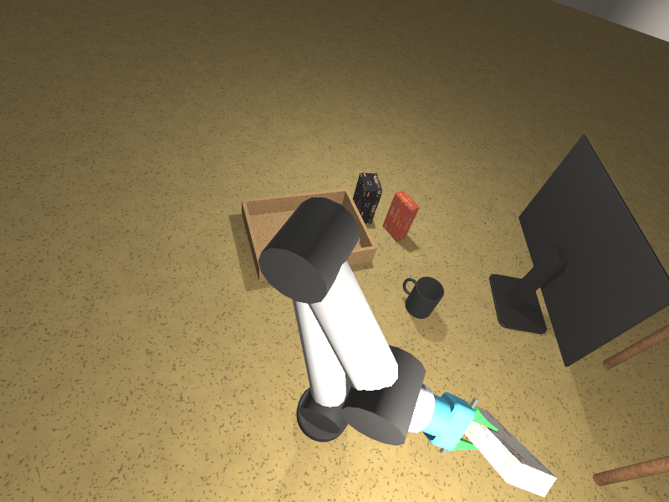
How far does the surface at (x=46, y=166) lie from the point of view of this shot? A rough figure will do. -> 4 ft
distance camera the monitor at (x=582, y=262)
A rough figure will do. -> 3 ft
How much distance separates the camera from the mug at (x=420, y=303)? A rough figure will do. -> 4 ft
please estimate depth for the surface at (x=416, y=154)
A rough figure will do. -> 6 ft
